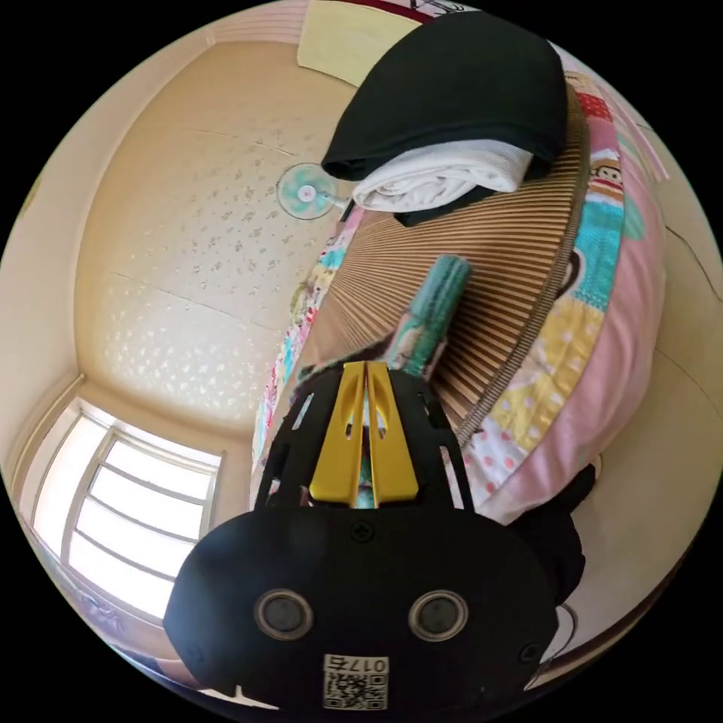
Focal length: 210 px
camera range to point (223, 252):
1.27 metres
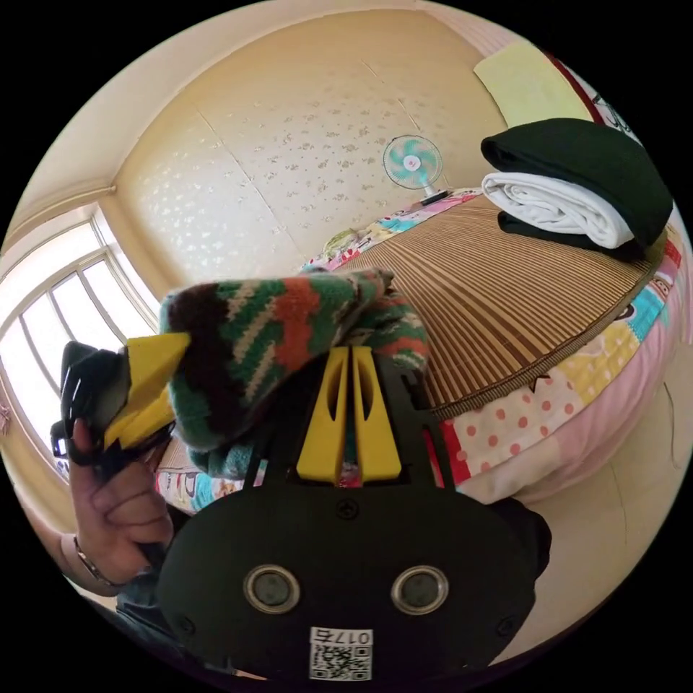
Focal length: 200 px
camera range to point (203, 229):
1.38 metres
